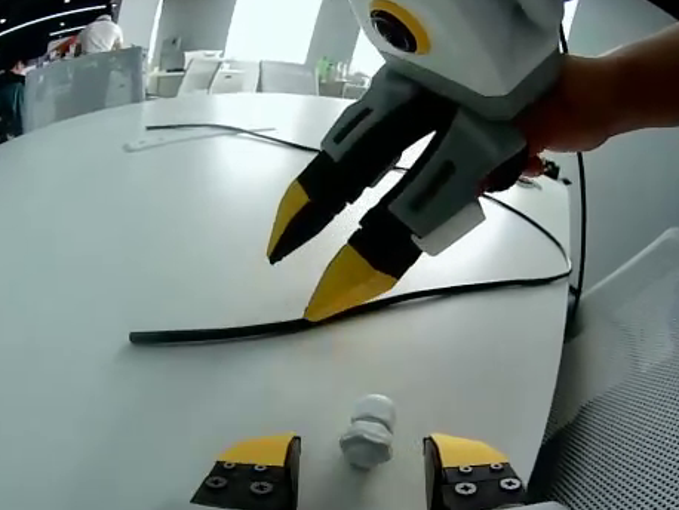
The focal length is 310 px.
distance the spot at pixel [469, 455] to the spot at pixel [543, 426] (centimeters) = 12.0
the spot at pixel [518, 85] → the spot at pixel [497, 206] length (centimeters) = 46.6
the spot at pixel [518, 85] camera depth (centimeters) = 8.6
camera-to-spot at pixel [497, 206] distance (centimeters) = 49.9
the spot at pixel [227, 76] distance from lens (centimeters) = 319.0
